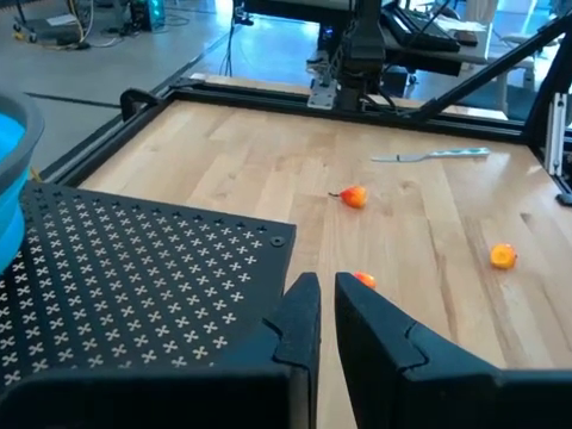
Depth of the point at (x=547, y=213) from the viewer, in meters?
From the lens, the point at (x=547, y=213) is about 0.564 meters away.

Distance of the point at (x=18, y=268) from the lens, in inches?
Measured from the camera, the point at (x=18, y=268) is 9.1 inches away.

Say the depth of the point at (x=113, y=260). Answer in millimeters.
The distance between the lens and the point at (x=113, y=260) is 244 millimeters.

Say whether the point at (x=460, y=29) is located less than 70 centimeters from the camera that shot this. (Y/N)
N.

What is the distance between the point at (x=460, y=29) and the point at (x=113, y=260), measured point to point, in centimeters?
The segment joining the point at (x=460, y=29) and the point at (x=113, y=260) has a length of 130.5 centimeters.

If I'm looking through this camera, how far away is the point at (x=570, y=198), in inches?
From the viewpoint of this photo, the point at (x=570, y=198) is 23.2 inches away.

